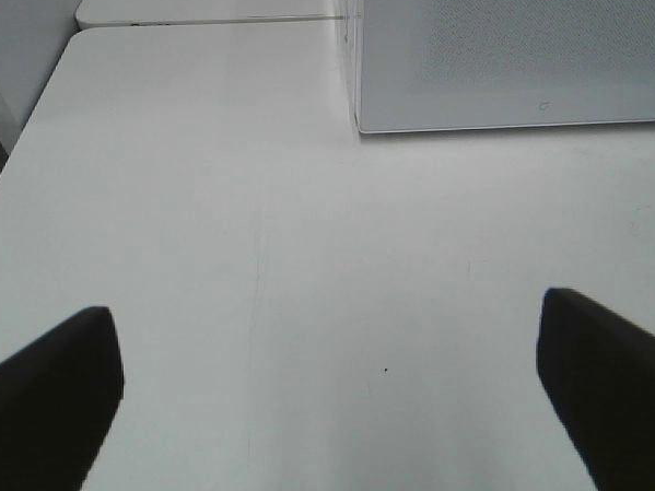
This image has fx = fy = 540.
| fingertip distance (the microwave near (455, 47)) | 38.7 cm |
